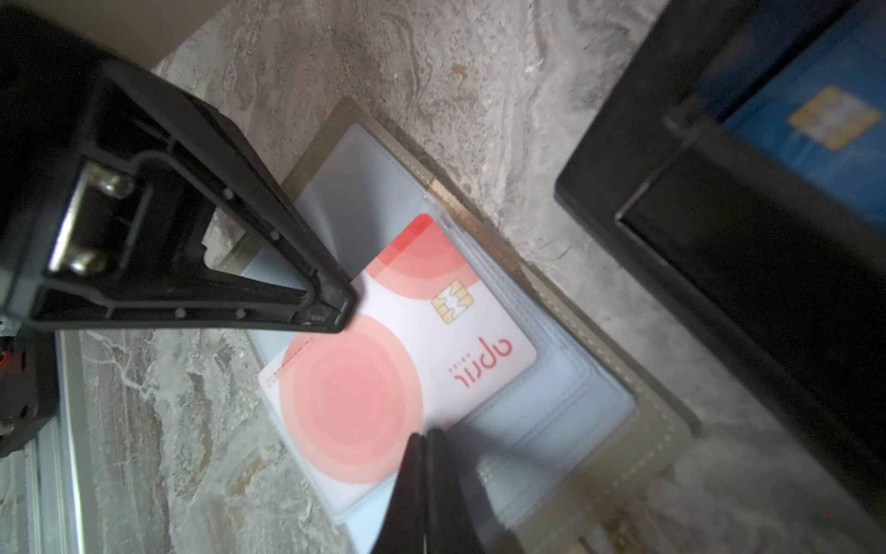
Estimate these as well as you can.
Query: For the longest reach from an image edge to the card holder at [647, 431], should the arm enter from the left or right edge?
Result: left
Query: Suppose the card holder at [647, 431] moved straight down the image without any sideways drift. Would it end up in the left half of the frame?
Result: no
